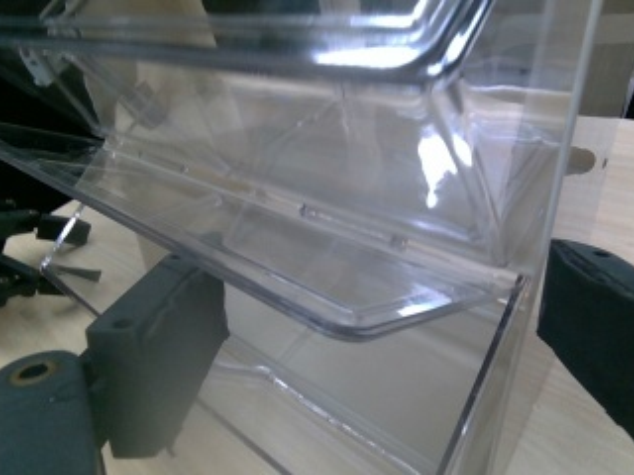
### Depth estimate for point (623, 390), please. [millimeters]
Maybe 72 mm.

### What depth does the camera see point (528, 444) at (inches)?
Maybe 8.0 in.

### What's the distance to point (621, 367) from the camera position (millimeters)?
Maybe 72 mm.

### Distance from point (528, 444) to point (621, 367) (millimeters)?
Just about 161 mm.

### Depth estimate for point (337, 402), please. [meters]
I'd say 0.244 m.

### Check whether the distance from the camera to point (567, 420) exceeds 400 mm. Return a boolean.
false

